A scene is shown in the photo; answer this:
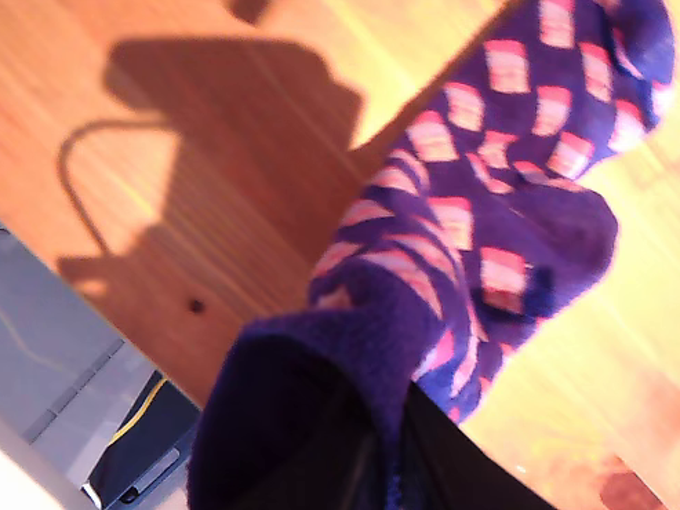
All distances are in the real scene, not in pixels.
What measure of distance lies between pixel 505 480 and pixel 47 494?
0.290 m

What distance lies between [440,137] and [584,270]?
0.254ft

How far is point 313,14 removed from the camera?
0.946ft

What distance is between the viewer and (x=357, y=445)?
0.322 feet

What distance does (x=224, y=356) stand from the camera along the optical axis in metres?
0.303

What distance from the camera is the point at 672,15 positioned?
292mm

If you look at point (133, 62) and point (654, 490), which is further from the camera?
point (654, 490)

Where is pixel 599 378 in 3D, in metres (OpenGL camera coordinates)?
(0.131, -0.063, -0.311)

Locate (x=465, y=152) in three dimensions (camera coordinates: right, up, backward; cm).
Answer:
(5.1, 4.2, -25.3)

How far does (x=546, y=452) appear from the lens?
12.36 inches

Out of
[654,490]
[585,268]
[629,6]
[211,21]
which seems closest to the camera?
[585,268]

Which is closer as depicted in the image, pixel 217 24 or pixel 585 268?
pixel 585 268

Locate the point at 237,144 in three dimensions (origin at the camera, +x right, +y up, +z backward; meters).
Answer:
(-0.047, 0.051, -0.294)

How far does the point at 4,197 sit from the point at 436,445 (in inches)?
10.34

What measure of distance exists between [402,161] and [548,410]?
155mm

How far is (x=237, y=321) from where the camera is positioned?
0.990 ft

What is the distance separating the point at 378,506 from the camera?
11.0cm

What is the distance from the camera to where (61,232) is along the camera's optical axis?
29.6 cm

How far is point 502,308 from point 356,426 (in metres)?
0.144

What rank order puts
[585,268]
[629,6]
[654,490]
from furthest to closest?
[654,490] → [629,6] → [585,268]

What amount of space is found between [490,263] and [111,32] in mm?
195

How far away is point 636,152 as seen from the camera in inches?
11.77

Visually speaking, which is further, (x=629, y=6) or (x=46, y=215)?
(x=46, y=215)
